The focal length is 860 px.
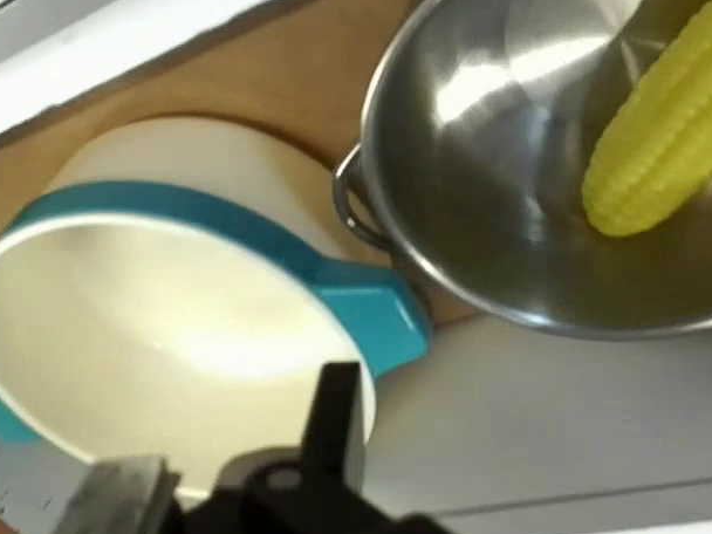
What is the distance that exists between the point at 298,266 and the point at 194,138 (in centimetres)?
5.2

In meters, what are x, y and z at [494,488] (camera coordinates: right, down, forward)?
(0.039, 0.062, 0.236)

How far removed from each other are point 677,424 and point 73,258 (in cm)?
20.4

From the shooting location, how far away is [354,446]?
0.130 m

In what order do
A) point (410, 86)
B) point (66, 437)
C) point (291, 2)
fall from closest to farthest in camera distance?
point (410, 86), point (291, 2), point (66, 437)

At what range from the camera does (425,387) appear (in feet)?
0.936

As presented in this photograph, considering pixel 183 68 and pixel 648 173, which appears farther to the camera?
pixel 183 68

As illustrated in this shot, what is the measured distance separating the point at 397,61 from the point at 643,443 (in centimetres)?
11.7

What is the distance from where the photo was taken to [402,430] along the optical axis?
0.276m

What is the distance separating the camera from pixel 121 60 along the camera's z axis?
181mm

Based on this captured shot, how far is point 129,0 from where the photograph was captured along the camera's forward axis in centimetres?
17.4

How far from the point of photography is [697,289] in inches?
8.87

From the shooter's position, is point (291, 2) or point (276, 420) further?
point (276, 420)

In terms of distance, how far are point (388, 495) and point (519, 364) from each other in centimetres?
5.8

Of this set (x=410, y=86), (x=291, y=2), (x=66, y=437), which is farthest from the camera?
(x=66, y=437)

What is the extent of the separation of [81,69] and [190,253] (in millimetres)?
134

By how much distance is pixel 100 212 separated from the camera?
0.226m

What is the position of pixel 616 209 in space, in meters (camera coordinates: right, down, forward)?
(0.073, -0.016, 0.234)

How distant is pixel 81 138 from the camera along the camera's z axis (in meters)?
0.300

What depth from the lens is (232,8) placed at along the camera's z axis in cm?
16.9

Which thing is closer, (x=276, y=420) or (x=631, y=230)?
(x=631, y=230)

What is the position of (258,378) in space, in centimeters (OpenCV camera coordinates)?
(-3.5, 4.1, 31.6)

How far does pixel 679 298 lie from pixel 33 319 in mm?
206
